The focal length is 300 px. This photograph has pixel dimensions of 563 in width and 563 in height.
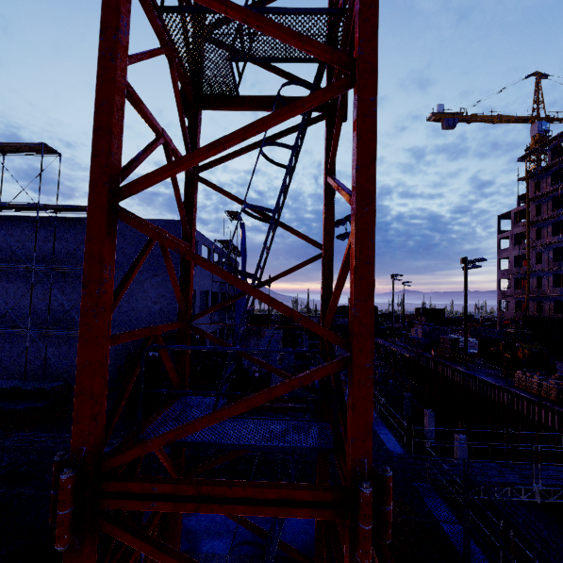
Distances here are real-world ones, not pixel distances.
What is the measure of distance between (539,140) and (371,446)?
88.1 meters

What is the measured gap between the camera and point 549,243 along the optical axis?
46.8 metres

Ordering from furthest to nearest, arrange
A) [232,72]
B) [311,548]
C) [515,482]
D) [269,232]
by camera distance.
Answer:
[515,482] → [311,548] → [232,72] → [269,232]

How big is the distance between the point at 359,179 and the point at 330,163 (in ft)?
7.91

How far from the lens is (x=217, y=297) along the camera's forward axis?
106ft

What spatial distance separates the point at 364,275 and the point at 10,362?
27100 millimetres

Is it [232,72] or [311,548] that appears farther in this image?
[311,548]

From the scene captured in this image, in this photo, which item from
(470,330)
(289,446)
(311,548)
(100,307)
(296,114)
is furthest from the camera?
(470,330)

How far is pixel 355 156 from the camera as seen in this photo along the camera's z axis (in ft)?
8.74

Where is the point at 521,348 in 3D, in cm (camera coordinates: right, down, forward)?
(2083, 582, 2625)

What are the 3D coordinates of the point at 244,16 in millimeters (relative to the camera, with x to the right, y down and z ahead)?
(-334, -2415, 2754)

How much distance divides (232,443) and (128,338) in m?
1.58

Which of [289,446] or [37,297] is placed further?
[37,297]

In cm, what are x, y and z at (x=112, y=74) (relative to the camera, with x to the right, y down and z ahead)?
(-151, -185, 270)

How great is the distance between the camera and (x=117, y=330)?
20.7m

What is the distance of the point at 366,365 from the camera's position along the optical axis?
8.22 feet

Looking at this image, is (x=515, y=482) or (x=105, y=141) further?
(x=515, y=482)

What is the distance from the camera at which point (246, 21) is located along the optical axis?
2793 mm

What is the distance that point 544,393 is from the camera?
21385 millimetres

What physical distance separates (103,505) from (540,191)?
66.9m

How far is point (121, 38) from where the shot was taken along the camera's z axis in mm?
2764

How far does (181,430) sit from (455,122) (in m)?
82.1

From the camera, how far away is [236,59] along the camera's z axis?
14.1ft
